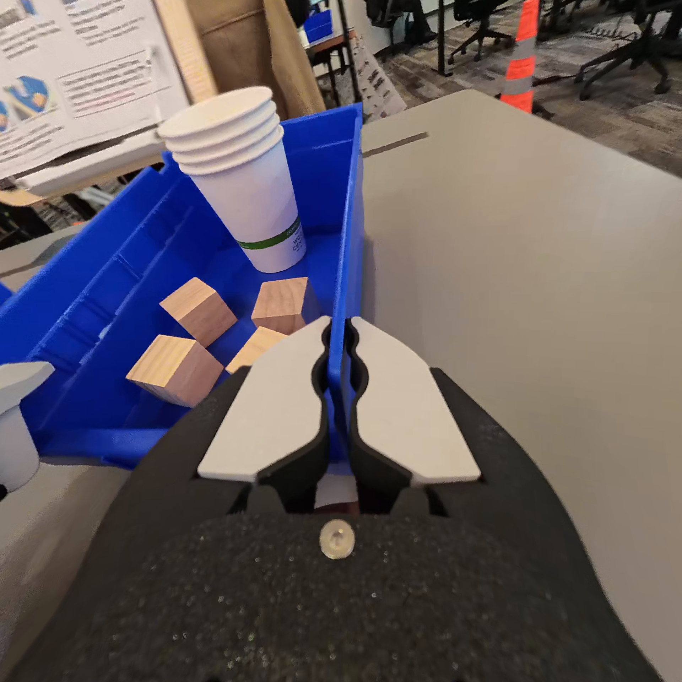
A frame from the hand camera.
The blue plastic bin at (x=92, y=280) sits 8.7 inches from the camera.
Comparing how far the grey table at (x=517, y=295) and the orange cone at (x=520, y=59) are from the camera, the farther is the orange cone.
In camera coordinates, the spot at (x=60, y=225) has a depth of 108.9 inches.
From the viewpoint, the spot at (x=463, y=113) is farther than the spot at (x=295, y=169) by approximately 7.3 inches.
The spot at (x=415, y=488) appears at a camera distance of 2.4 inches.
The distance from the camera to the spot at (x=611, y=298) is 7.8 inches.
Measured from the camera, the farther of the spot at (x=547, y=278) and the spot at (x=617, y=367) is the spot at (x=547, y=278).
